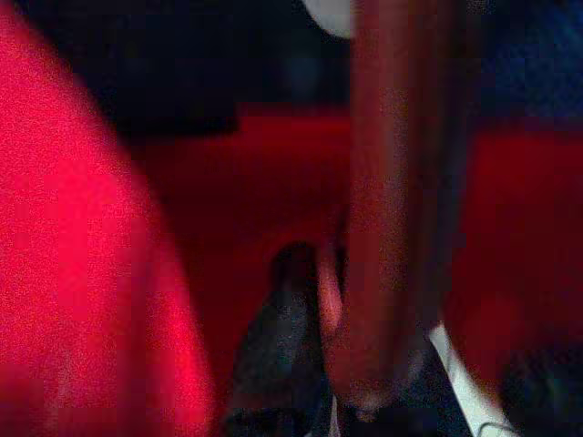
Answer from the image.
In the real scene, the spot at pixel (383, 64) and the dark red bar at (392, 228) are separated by 0.028m, point to point.
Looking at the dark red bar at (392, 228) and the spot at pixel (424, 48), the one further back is the dark red bar at (392, 228).
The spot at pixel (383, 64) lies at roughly 0.041m from the camera.
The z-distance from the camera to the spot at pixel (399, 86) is 0.054m.
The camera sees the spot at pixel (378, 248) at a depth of 0.061m.
